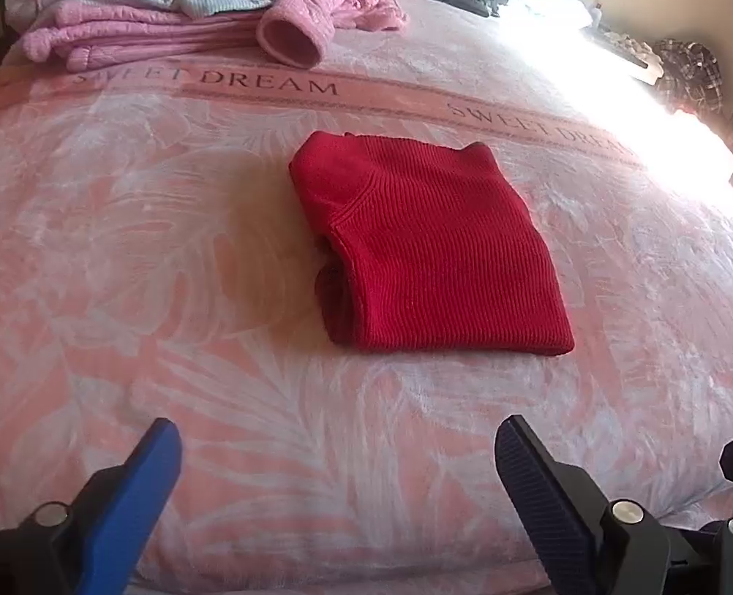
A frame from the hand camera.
closer to camera (the surface at (107, 12) vs the surface at (516, 314)) = surface at (516, 314)
the surface at (69, 289) camera range (millimeters) = 287
camera range to the folded red knit sweater at (434, 245) (millimeters) = 350
depth of the surface at (338, 280) (millimeters) = 346
greater camera distance (the surface at (547, 23), the surface at (694, 280)) = surface at (547, 23)
